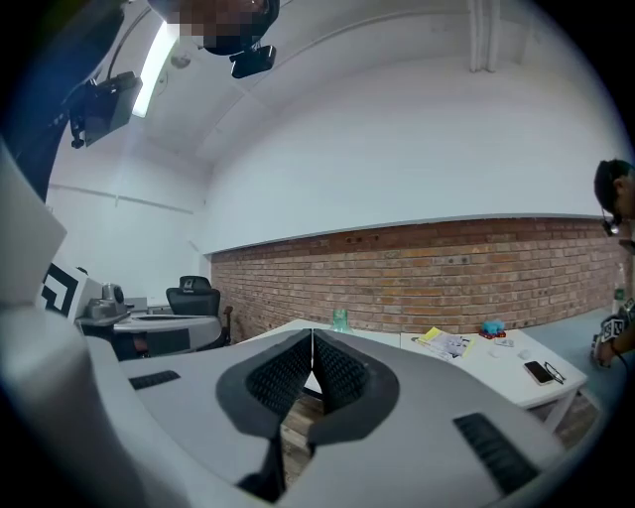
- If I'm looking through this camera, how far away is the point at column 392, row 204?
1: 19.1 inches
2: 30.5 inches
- 2
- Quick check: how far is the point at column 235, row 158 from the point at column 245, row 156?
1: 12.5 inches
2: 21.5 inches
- 1
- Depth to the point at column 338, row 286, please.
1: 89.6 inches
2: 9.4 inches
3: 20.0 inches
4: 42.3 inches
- 4
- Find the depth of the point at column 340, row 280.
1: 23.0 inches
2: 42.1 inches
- 2
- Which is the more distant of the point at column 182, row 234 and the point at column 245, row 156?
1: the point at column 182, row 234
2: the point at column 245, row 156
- 1
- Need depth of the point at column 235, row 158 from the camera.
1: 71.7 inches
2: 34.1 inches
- 1
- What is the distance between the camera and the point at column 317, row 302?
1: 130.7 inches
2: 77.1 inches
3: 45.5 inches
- 3
